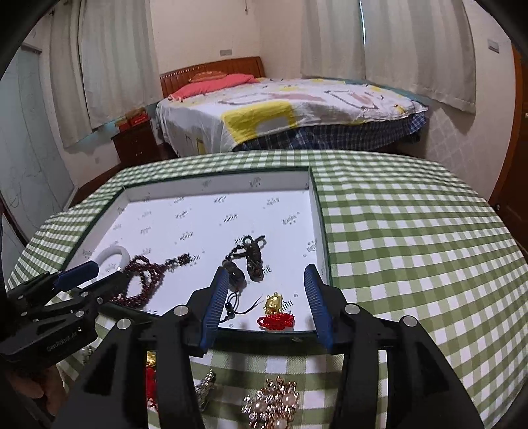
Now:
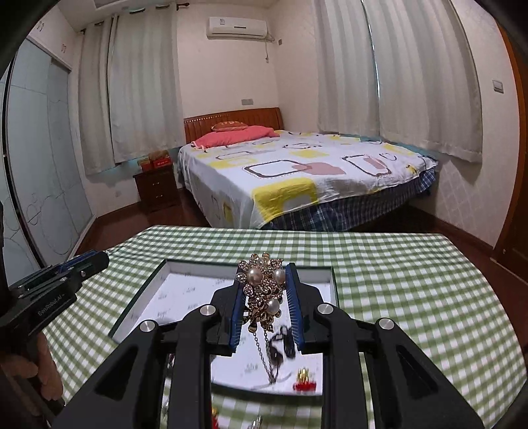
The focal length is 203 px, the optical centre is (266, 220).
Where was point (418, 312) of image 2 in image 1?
[425, 228]
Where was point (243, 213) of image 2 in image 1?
[213, 139]
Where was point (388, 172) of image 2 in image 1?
[375, 107]
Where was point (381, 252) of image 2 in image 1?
[370, 167]
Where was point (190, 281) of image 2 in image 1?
[149, 205]
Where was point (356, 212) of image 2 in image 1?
[340, 143]
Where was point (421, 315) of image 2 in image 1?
[430, 232]
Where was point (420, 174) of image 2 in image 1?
[409, 116]
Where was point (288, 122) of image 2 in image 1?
[270, 71]
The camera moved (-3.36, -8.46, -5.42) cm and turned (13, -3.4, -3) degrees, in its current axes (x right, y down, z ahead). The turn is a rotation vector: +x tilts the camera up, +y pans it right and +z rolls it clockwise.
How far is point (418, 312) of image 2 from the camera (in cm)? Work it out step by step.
Match in image 1: (425, 228)
Lens distortion: too large to triangulate
Depth by eye ≈ 23.3 cm
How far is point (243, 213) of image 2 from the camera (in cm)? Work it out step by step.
Match in image 1: (213, 139)
Lens distortion: too large to triangulate
Depth by eye ≈ 60.7 cm
